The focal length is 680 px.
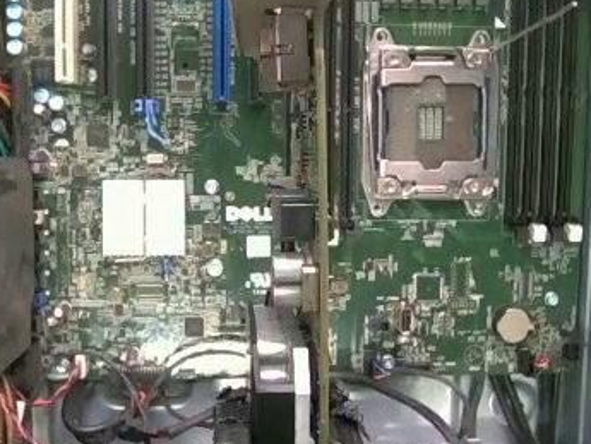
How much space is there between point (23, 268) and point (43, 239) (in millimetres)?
41

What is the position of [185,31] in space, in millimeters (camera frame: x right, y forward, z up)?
(-59, 359, 102)

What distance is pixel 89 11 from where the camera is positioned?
0.35m

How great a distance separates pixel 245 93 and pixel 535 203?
17.3cm

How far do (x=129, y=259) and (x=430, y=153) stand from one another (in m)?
0.17

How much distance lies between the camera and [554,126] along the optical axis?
0.39 m

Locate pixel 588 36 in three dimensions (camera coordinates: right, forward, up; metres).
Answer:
(0.163, 0.385, 0.103)

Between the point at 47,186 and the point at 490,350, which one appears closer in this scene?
the point at 47,186

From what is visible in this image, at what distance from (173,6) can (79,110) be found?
7.6cm

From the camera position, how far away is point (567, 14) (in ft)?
1.24

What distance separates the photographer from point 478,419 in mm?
419

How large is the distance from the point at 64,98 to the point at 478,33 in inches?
8.99

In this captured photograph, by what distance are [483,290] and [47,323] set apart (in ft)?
0.81

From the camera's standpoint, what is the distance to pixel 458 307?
15.41 inches

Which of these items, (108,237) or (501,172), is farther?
(501,172)

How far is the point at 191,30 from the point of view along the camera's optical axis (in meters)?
0.36

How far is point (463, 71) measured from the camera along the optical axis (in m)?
0.37

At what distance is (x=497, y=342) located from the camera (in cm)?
39.7

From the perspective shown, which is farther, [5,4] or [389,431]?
[389,431]

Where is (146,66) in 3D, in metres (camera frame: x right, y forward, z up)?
(-0.080, 0.356, 0.083)

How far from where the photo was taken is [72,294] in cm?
36.4
